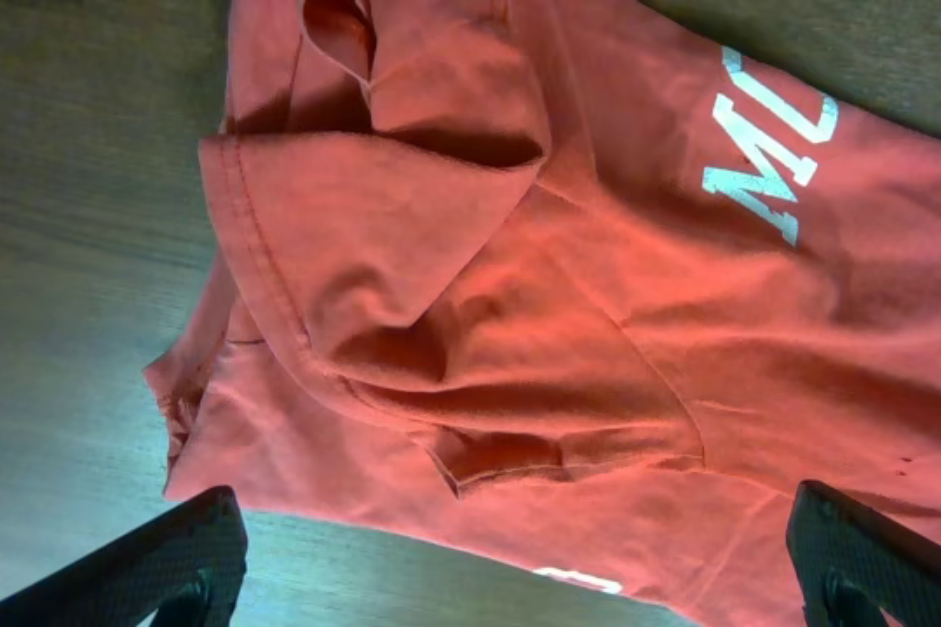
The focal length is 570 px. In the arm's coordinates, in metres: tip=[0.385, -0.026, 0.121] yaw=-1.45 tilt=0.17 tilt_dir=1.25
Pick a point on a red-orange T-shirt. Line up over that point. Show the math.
Red-orange T-shirt: at (617, 293)
Spot straight below the gripper: (571, 276)
Error right in the image: about 0.018 m
Error up in the image: about -0.005 m
Image right, in the arm's axes = (cos(yaw), sin(yaw)) = (cos(-1.45), sin(-1.45)) = (0.121, -0.993)
Image up, in the arm's axes = (-sin(yaw), cos(yaw)) = (0.993, 0.121)
Move = error right * image right + error up * image up = 0.018 * (0.121, -0.993) + (-0.005) * (0.993, 0.121) = (-0.003, -0.018) m
Goal = tip + move = (0.385, -0.026) + (-0.003, -0.018) = (0.382, -0.044) m
Length of the move = sqrt((-0.003)^2 + (-0.018)^2) = 0.018 m
Lined up to begin with (within 0.02 m)? 0.018 < 0.02, so yes
